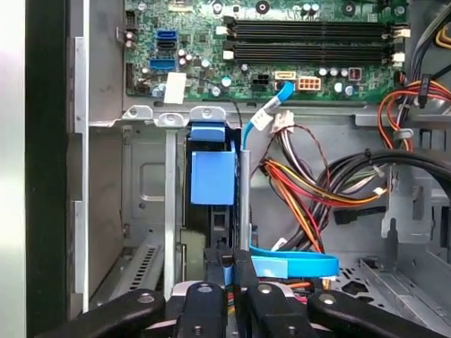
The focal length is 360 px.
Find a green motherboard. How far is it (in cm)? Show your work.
Position in the image: (238, 8)
Edges: (127, 2), (406, 5)
Span in the image = √((406 − 127)² + (5 − 2)²) = 279 px
Physical span ≈ 24.2 cm
Distance = focal length × physical span ÷ span in the image = 360 × 24.2 ÷ 279 = 31.2 cm
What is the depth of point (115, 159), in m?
0.30
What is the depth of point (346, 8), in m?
0.30
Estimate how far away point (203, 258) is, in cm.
16.4
